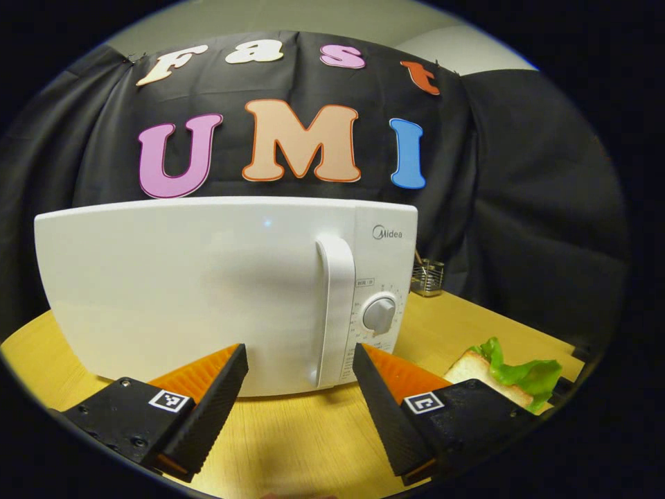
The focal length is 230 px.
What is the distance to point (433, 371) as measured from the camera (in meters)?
0.253

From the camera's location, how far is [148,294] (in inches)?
4.94

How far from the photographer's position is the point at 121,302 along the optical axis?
0.115 metres

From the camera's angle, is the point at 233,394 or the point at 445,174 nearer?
the point at 233,394

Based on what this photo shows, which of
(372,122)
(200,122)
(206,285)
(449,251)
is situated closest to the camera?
(206,285)

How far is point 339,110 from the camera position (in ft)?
1.832

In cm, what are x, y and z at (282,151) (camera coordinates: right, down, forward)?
(-12.7, -30.4, 53.5)

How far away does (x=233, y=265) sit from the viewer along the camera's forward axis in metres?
0.147

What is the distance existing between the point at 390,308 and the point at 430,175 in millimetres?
703

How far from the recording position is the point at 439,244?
789 mm

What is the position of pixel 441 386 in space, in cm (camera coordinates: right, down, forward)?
(6.0, 7.7, 8.2)

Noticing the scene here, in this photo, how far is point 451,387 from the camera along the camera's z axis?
7.2cm

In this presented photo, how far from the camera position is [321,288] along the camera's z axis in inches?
6.86

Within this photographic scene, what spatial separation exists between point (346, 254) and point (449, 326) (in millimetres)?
387

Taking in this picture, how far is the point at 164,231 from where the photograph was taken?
124 mm

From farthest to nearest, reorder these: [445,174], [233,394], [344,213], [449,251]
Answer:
[449,251] → [445,174] → [344,213] → [233,394]

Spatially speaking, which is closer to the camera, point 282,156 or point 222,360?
point 222,360

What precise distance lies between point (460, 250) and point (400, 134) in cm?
58.7

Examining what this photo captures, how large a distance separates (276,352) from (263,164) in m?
0.525

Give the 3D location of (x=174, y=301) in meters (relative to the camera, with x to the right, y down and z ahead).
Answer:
(-0.121, 0.047, 0.135)

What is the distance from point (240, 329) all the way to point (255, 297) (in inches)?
1.43

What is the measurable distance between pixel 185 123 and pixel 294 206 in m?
0.633
